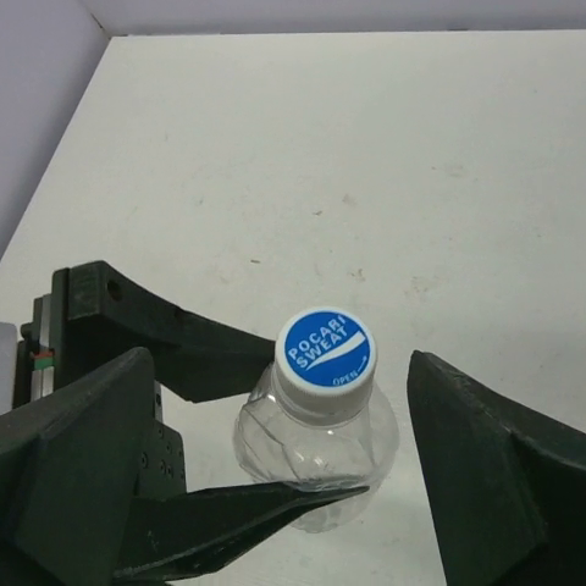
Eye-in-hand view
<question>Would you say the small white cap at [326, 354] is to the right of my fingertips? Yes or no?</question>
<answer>yes</answer>
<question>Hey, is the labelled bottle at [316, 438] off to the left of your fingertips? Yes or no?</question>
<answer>no</answer>
